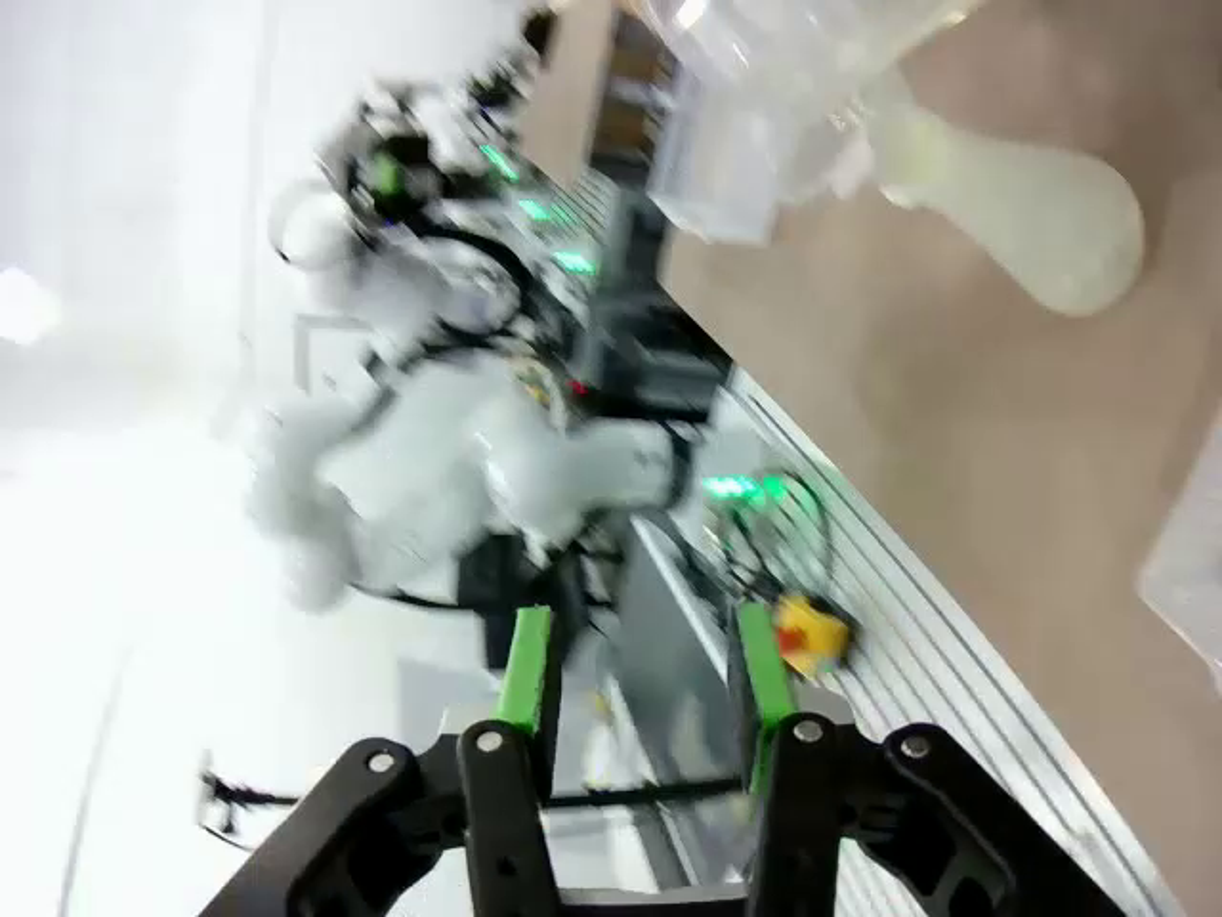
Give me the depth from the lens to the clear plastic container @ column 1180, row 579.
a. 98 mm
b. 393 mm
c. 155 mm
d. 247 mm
d.
